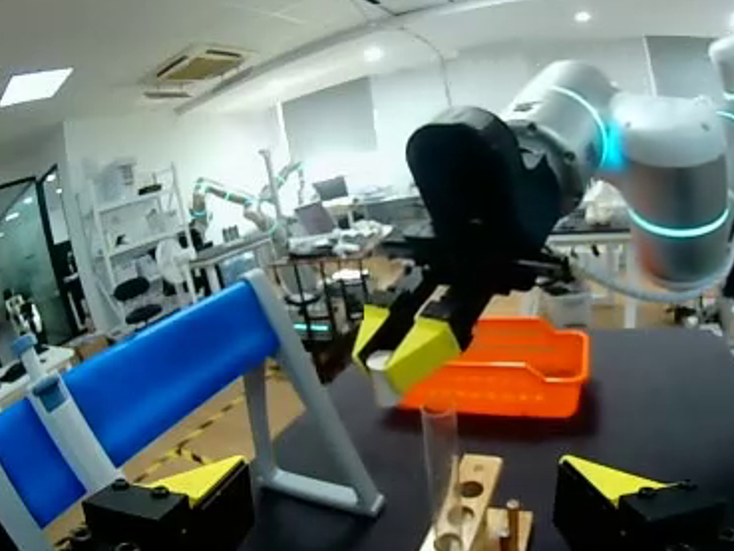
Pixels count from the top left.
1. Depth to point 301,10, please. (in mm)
It's about 3041 mm away.
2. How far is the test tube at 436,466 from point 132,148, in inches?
I get 210.5 in.
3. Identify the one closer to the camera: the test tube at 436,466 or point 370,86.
Going with the test tube at 436,466.
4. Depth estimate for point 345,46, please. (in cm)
Point 345,46 sits about 398.5 cm away.
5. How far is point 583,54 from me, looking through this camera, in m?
Point 583,54 sits about 4.157 m away.
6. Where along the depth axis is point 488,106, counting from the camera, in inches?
Point 488,106 sits about 193.9 in away.
